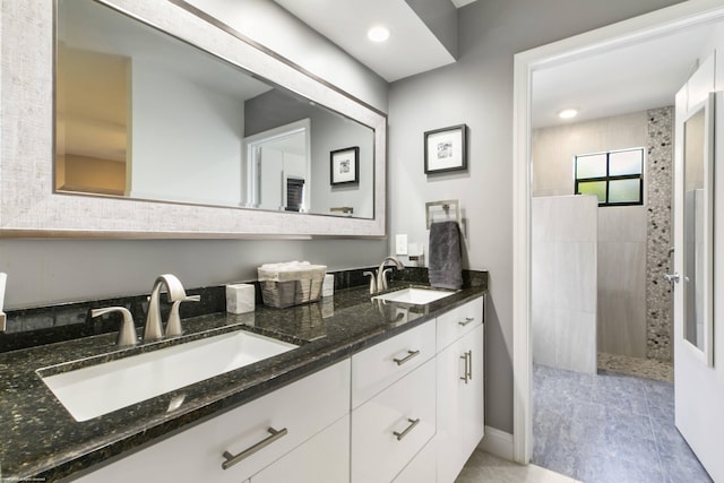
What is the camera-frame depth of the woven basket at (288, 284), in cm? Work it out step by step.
Edges: (257, 278), (326, 271)
Actual size parallel to the image plane ≈ 29.3 cm
Size in the image = sqrt((326 - 257)^2 + (278 - 271)^2) = 69 px
Focal length ≈ 350 px
Depth = focal length * actual size / size in the image = 350 * 29.3 / 69 = 148.6 cm
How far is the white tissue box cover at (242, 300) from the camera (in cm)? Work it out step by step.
Edges: (240, 283), (240, 314)
Actual size parallel to the image plane ≈ 12.0 cm
Size in the image = 314 - 283 = 31 px
Depth = focal length * actual size / size in the image = 350 * 12.0 / 31 = 135.5 cm
